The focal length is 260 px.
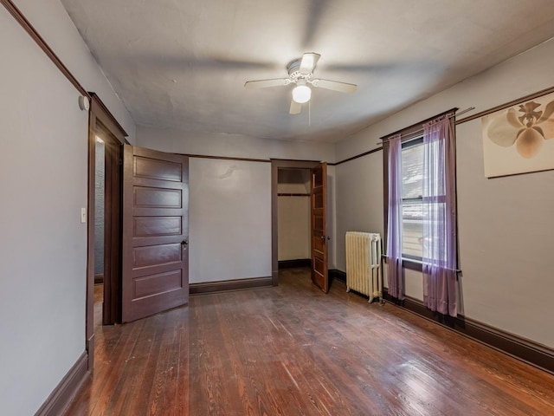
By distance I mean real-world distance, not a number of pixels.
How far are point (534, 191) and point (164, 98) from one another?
12.3 feet

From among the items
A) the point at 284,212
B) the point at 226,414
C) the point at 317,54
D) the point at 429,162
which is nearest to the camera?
the point at 226,414

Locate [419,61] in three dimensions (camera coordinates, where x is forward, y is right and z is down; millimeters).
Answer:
(2363, 1281, -1312)

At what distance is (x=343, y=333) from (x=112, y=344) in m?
2.35

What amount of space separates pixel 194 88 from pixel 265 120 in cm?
122

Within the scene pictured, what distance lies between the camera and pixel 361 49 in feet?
7.17

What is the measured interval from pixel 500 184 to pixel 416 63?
53.1 inches

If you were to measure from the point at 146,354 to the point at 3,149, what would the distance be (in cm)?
201

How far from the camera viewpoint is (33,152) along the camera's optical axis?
1.43 m

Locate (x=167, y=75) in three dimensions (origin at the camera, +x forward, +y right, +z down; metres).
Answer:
(2.58, -1.08, -1.30)

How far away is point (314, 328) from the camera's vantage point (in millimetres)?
2951

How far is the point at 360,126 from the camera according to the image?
13.9ft

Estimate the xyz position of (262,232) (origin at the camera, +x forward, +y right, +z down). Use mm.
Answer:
(4637, -252, 435)

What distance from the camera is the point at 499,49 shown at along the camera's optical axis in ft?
7.20

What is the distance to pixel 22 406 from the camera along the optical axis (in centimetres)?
133

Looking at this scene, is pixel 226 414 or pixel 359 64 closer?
pixel 226 414

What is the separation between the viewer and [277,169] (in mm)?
4727

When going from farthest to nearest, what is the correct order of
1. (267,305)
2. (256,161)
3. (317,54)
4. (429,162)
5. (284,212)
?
1. (284,212)
2. (256,161)
3. (267,305)
4. (429,162)
5. (317,54)

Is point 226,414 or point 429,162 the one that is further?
point 429,162

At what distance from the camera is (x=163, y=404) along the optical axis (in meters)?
1.77

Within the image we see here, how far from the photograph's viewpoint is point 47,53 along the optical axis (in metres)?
1.53

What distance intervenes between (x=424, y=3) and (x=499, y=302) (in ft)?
8.39

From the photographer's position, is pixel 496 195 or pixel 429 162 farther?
pixel 429 162
